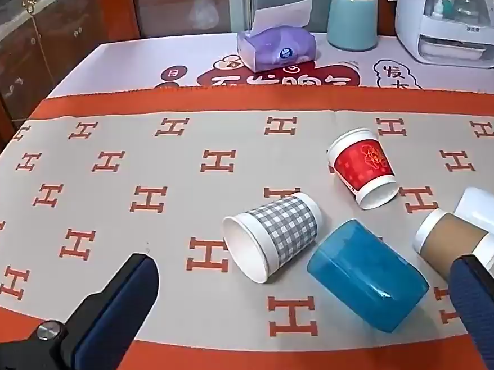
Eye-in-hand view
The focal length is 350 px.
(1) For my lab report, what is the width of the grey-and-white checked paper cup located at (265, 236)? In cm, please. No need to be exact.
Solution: 6
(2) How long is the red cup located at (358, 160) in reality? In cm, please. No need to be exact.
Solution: 10
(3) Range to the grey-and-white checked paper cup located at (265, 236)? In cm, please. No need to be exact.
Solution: 30
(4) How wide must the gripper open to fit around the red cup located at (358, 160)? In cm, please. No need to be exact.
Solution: 6
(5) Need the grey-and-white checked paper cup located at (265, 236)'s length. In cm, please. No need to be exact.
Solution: 10
